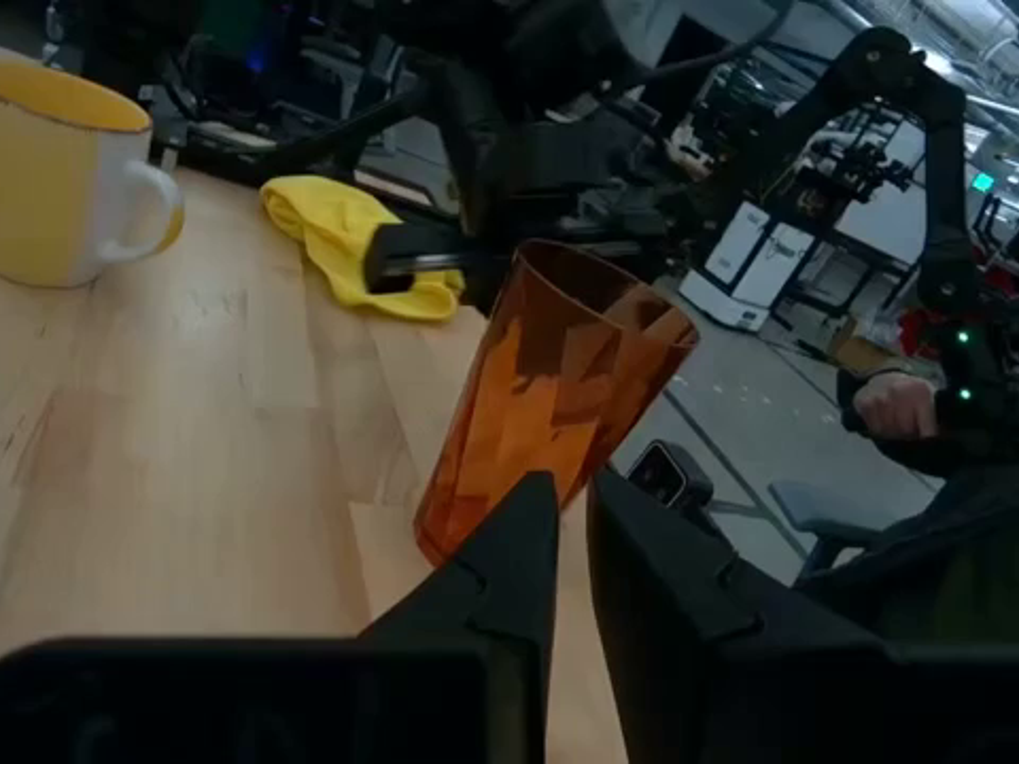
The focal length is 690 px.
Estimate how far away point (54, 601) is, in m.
0.247
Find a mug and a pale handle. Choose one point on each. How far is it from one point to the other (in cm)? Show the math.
Mug: pixel (58, 172), depth ≈ 35.2 cm
Pale handle: pixel (143, 177), depth ≈ 38.0 cm
Gap in the image plane ≈ 3.0 cm
Depth gap = 38.0 - 35.2 = 2.8 cm
Distance = √(gap in the image plane² + depth gap²) = √(3.0² + 2.8²) = 4.1 cm
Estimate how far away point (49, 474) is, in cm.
29.2
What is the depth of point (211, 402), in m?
0.375
